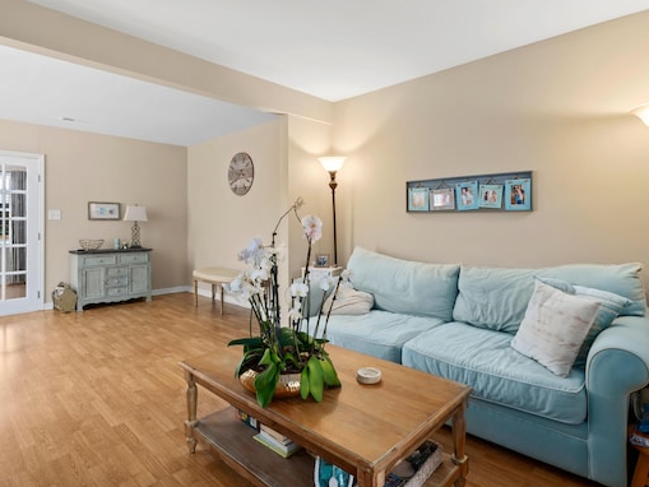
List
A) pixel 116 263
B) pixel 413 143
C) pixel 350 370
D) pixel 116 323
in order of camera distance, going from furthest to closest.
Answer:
1. pixel 116 263
2. pixel 116 323
3. pixel 413 143
4. pixel 350 370

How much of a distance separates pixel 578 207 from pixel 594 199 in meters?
0.10

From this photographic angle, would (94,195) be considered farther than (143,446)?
Yes

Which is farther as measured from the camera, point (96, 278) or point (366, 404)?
point (96, 278)

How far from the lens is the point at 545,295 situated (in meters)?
1.98

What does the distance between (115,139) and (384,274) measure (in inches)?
183

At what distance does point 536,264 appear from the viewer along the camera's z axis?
2718mm

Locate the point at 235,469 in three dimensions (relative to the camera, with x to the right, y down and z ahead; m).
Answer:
(-0.38, 0.95, 1.57)

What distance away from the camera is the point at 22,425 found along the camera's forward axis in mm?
2107

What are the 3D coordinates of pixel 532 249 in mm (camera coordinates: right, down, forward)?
(1540, 41, 2737)

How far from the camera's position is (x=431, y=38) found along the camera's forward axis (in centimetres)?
264

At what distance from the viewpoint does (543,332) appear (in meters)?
1.86

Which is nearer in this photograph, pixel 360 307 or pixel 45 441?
pixel 45 441

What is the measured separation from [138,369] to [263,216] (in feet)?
7.94

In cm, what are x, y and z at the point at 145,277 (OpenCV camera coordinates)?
(-262, 49, 541)

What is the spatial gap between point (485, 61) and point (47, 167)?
532 centimetres

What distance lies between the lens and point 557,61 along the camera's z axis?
259 centimetres

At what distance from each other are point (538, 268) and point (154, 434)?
8.86 ft

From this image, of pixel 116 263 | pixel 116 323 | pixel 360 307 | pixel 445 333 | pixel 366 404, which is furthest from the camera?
pixel 116 263

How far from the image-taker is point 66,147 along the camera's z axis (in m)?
4.98

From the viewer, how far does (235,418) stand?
1917 millimetres

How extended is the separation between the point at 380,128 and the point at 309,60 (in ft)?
3.25

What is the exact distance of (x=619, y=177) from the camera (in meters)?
2.37
